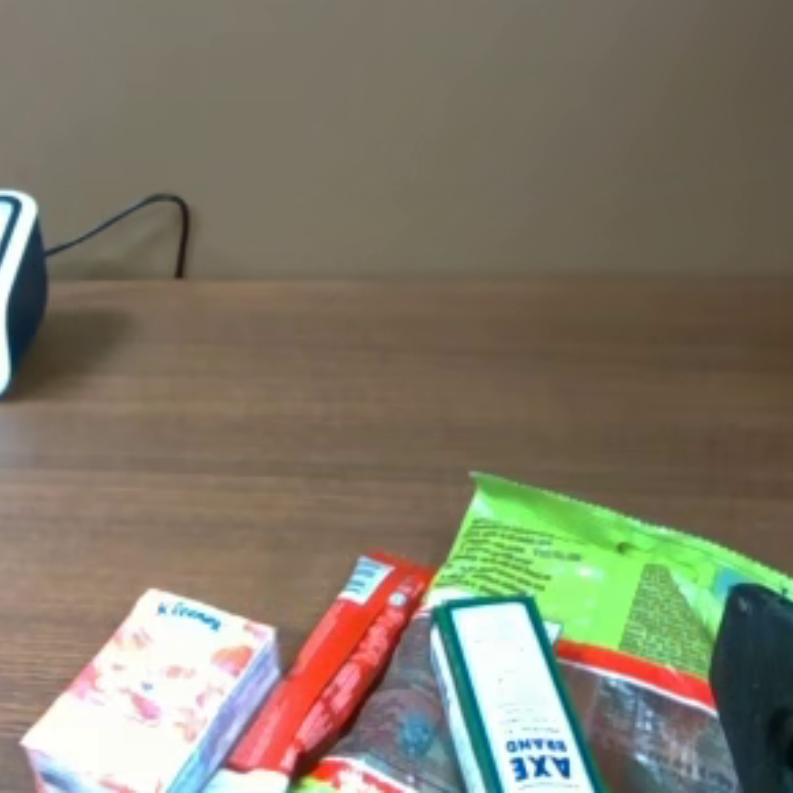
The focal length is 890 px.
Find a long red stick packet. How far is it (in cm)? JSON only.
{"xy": [301, 723], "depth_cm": 27.9}
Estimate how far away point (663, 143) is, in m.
0.576
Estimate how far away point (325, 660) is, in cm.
29.9
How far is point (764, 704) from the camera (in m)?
0.085
